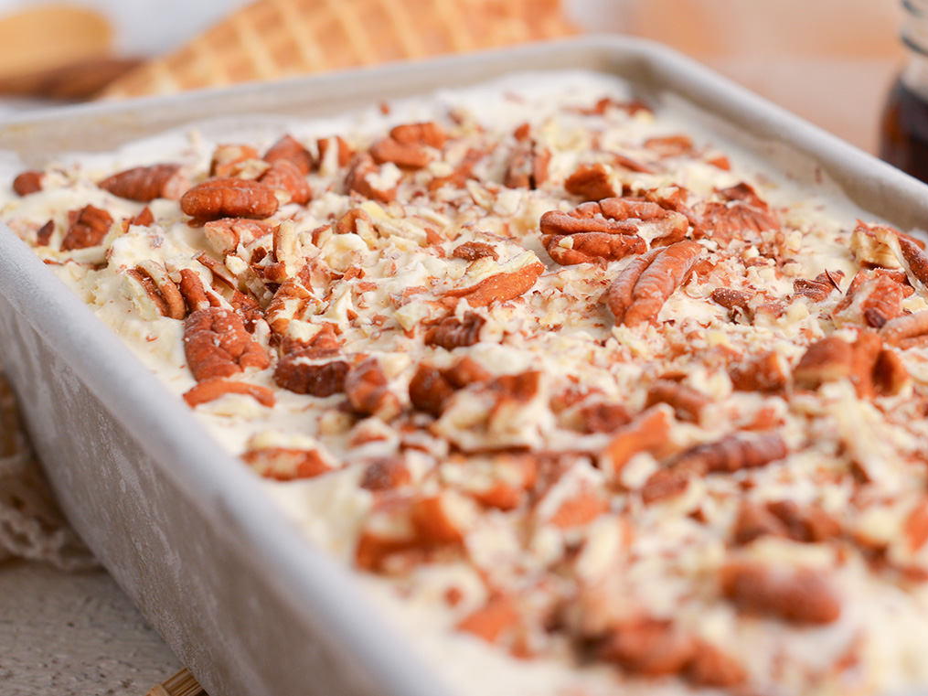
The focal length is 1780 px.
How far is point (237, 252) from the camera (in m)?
0.432
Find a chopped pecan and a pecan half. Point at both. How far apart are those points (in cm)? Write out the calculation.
Chopped pecan: pixel (781, 593), depth ~ 30.8 cm
Pecan half: pixel (731, 454), depth ~ 34.6 cm
Offset in the image plane ~ 2.2 cm
Depth offset = 34.6 - 30.8 = 3.8 cm
Straight-line distance = sqrt(offset in the image plane**2 + depth offset**2) = sqrt(2.2**2 + 3.8**2) = 4.4 cm
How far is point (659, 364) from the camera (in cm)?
38.4
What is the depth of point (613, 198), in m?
0.457
